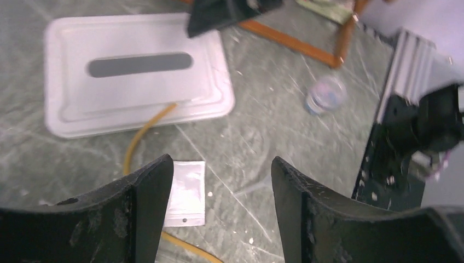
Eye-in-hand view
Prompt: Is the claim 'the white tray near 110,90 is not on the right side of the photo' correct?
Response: Yes

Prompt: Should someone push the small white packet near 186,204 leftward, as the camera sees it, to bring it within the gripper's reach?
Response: No

